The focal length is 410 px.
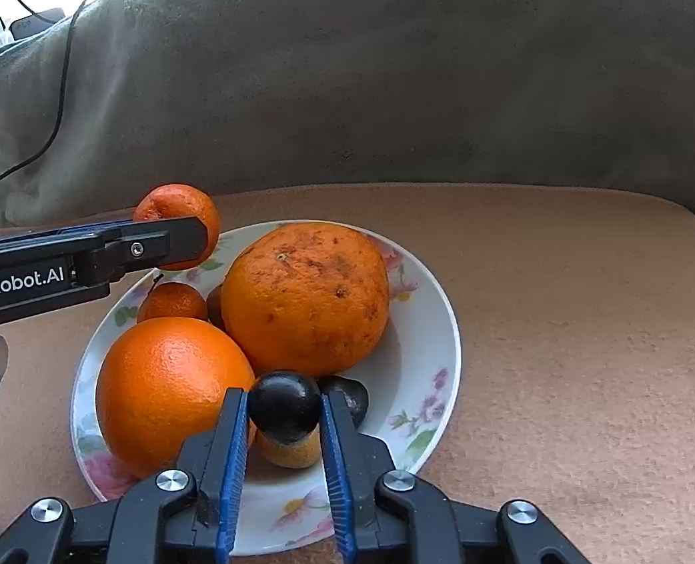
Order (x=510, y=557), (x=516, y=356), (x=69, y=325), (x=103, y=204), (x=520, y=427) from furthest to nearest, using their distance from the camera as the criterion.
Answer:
(x=103, y=204)
(x=69, y=325)
(x=516, y=356)
(x=520, y=427)
(x=510, y=557)

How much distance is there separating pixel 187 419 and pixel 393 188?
20.7 cm

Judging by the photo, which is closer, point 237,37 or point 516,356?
point 516,356

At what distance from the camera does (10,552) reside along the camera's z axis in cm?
3.9

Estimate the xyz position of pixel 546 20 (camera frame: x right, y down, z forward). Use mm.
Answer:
(119, -146, 178)

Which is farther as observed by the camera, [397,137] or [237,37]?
[397,137]

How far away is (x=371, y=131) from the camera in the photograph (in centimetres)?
24.8

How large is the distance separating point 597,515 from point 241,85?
28.5cm

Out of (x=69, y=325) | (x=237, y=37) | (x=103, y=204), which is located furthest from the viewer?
(x=103, y=204)

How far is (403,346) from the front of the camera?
0.174m

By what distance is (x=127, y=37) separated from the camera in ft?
0.668

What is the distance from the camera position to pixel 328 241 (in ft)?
0.541

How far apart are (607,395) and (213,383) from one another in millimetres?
170

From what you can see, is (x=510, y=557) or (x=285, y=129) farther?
(x=285, y=129)

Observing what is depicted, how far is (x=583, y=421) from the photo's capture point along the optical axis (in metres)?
0.151

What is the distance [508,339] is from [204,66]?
0.229 m

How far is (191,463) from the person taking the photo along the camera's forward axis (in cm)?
7.9

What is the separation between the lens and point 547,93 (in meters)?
0.210

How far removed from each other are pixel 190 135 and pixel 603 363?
0.276 metres

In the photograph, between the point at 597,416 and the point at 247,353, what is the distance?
155 mm

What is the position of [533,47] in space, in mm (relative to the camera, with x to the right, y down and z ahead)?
(113, -133, 192)

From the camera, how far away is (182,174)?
0.271 m

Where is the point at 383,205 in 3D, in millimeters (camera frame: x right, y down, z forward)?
(24, -49, 264)
